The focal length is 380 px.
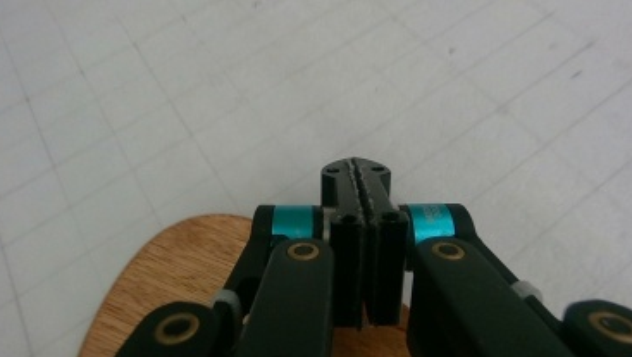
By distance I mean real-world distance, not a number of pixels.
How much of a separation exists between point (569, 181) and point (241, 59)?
0.125 metres

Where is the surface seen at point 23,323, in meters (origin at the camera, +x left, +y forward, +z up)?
(0.088, 0.111, -0.044)

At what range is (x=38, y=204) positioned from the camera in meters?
0.129

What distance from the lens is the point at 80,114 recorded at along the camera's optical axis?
0.145 meters

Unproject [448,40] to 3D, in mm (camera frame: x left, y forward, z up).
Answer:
(-52, 147, 54)

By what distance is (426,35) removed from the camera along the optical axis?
15.0 cm

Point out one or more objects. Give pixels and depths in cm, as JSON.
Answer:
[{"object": "wooden blade", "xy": [176, 273], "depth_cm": 9.8}]

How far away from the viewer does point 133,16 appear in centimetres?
16.9

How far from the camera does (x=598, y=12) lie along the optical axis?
14.8cm

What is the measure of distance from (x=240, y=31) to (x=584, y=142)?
0.135m

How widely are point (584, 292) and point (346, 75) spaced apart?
102 millimetres

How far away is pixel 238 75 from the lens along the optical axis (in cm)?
14.8

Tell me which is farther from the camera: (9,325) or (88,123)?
(88,123)

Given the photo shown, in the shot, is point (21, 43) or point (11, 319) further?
point (21, 43)

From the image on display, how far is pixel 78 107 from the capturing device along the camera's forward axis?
0.483 feet

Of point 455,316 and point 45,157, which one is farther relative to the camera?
point 45,157

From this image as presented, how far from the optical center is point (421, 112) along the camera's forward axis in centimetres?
13.3
